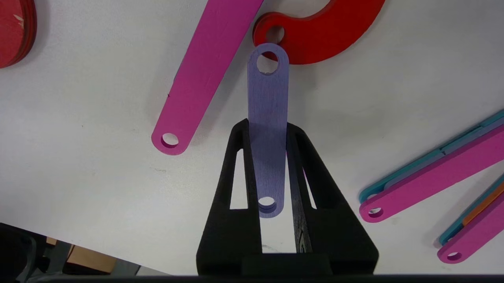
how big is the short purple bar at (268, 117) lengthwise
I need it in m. 0.09 m end to end.
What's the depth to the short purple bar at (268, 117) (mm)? Roughly 115 mm from the viewpoint.
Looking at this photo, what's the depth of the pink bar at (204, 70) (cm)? That's 12 cm.
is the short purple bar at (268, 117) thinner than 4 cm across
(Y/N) Y
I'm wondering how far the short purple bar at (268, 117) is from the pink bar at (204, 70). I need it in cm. The distance is about 4 cm.
